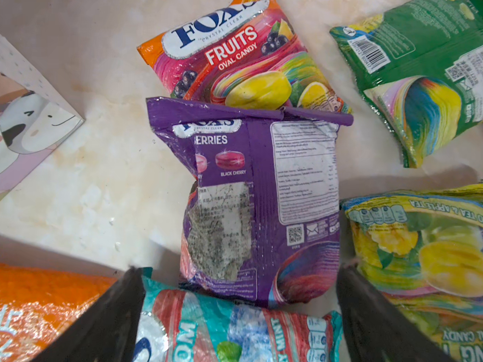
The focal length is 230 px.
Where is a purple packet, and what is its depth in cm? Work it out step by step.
Position in the image: (257, 192)
Endpoints: (234, 299), (249, 109)
Span in pixels = sqrt((249 - 234)**2 + (299 - 109)**2) = 191 px
Real span ~ 11.8 cm
Depth = focal length * real span / span in pixels = 230 * 11.8 / 191 = 14.2 cm
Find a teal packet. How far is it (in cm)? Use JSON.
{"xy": [231, 329], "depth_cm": 14.1}
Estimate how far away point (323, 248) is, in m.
0.159
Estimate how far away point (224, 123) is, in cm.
14.5
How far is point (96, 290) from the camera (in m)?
0.166
